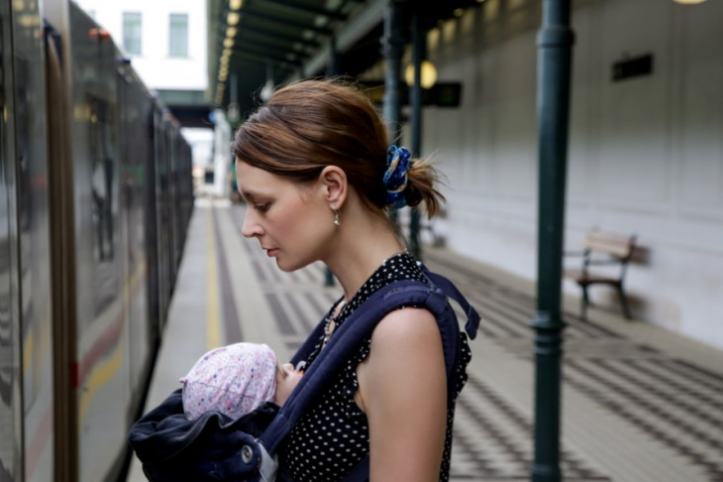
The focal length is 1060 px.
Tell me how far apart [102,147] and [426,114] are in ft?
63.1

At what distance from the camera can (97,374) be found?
4535 mm

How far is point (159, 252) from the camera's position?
10.2 m

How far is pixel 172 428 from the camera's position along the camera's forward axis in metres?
1.79

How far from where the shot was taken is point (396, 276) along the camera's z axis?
1779 millimetres

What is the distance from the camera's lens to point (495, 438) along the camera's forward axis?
6703mm

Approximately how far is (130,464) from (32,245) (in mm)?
3606

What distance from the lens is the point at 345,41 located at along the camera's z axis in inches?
586

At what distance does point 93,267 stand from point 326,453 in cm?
287

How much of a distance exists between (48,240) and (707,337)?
7899 millimetres

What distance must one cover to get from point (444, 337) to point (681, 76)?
9.41 meters

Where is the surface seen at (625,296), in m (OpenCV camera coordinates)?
(2.94, 0.61, 11.80)

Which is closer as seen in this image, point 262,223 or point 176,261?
point 262,223

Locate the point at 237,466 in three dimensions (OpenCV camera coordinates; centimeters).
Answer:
(-21, 37, 175)

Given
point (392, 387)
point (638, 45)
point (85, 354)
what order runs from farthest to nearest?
point (638, 45), point (85, 354), point (392, 387)

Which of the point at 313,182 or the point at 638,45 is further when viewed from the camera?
the point at 638,45

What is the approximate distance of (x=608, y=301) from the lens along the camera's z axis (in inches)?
484

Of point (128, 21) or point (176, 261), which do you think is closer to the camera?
point (176, 261)

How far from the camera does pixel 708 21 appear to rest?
979 cm

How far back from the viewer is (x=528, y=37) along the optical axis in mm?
15469

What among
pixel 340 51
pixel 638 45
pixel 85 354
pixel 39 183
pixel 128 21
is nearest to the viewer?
pixel 39 183

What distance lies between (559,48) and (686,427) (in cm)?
310

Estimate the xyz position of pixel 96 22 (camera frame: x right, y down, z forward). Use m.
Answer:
(-1.21, -1.00, 4.85)
